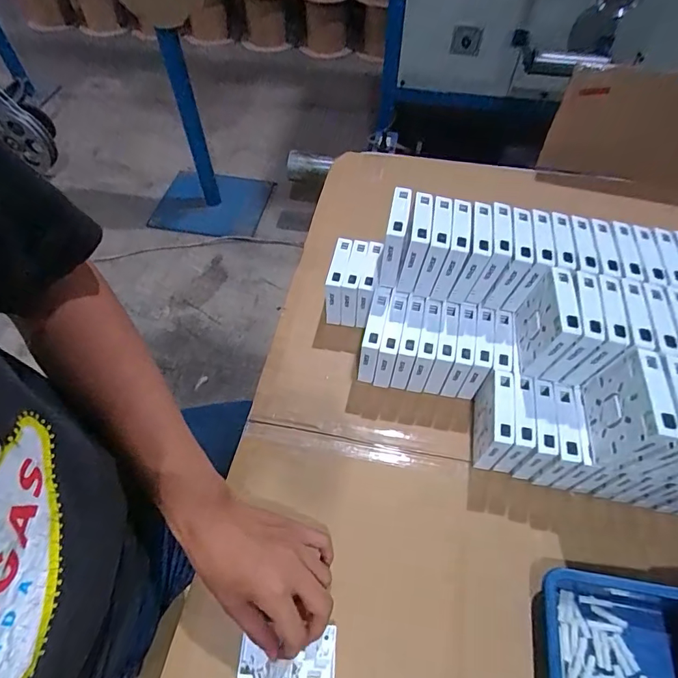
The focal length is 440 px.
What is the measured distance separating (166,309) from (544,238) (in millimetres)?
1333

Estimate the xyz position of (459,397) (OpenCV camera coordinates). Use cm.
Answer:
(15.5, 7.6, 56.1)

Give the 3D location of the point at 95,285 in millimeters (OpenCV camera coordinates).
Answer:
(-208, -45, 374)

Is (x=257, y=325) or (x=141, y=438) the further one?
(x=257, y=325)

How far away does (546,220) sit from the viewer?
499 mm

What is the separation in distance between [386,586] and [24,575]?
335 millimetres

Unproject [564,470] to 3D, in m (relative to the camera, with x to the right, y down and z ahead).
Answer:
(0.234, 0.136, 0.453)

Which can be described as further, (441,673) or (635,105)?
(635,105)

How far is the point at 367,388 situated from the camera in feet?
1.871

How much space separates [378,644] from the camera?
0.429m

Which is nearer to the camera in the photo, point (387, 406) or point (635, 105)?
point (387, 406)

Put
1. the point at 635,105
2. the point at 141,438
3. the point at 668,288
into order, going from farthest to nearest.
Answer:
the point at 635,105
the point at 668,288
the point at 141,438

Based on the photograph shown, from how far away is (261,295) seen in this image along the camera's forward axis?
164.3 cm

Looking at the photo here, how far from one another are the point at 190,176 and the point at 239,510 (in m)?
1.830

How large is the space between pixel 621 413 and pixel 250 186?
179.7cm

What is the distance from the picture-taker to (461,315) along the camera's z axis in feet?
1.779

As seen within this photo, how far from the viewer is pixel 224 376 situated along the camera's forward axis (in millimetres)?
1414

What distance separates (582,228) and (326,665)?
0.519 metres

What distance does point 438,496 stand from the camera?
0.493 m

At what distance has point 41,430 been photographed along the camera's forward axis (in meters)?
0.274

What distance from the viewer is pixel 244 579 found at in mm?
358

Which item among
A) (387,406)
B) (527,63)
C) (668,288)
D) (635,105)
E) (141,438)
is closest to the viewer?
(141,438)

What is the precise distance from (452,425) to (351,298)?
0.204m
